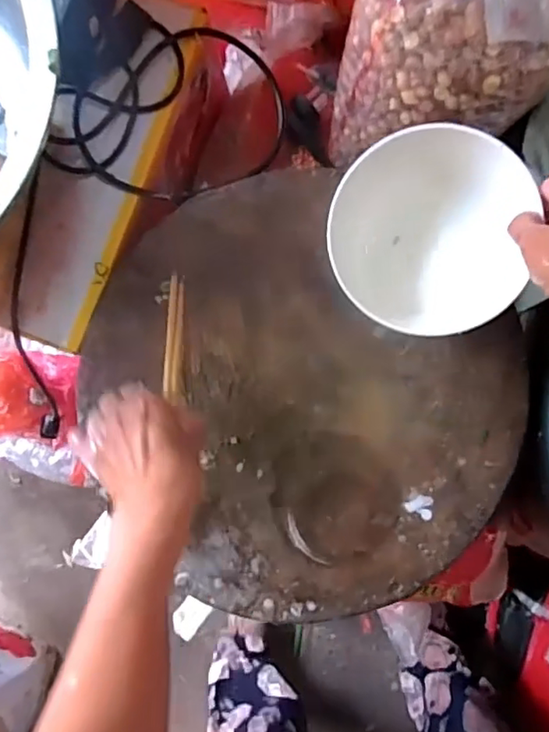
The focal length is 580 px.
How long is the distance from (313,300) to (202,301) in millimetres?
98

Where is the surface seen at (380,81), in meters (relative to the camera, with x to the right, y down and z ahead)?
(0.083, -0.219, 0.456)

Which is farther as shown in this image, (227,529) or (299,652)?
(299,652)

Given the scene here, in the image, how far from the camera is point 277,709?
0.784 metres

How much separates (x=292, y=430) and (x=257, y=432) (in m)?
0.030

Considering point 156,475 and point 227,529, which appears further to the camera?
point 227,529

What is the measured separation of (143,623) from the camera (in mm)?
335

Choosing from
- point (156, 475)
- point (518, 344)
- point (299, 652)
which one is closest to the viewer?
point (156, 475)

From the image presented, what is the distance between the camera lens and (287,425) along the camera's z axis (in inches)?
19.83

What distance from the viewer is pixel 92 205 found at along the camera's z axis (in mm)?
537

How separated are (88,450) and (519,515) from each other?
1.364 ft

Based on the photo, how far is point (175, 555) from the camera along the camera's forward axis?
37.1 centimetres

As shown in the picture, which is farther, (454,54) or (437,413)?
(437,413)

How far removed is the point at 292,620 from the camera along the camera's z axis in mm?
481

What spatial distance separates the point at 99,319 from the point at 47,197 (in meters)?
0.119

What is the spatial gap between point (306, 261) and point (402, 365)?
120 millimetres

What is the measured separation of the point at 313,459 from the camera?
1.636ft

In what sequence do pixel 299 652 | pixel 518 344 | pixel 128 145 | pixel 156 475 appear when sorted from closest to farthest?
pixel 156 475, pixel 518 344, pixel 128 145, pixel 299 652

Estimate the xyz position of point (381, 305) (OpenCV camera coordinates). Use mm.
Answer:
(91, -50, 485)

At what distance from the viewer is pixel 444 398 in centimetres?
48.2

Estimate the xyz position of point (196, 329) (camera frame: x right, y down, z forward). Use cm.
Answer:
(-6.8, -3.1, 51.4)

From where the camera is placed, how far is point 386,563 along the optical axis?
1.553 feet

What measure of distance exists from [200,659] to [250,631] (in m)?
0.121
